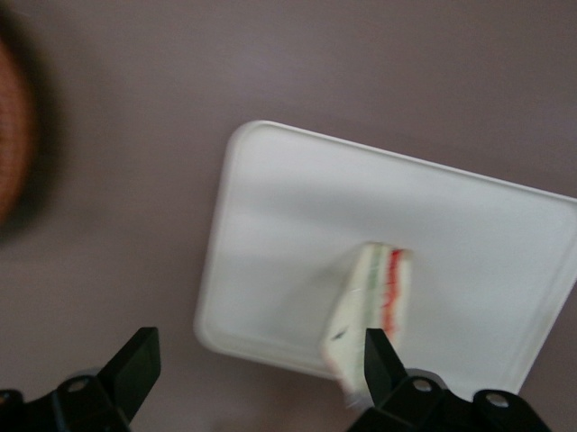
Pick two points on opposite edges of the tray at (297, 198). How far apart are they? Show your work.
True size ≈ 39.1 cm
Edges: (210, 238), (552, 325)
Size in the image = √((552 - 210)² + (325 - 238)²) = 353 px
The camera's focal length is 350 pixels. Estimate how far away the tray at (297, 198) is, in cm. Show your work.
Distance = focal length × true size / size in the image = 350 × 39.1 / 353 = 38.8 cm
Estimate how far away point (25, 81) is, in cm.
34.4
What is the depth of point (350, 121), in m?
0.342
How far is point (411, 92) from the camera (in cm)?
33.2
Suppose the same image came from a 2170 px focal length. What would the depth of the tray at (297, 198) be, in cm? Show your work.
Distance = focal length × true size / size in the image = 2170 × 39.1 / 353 = 240.4 cm
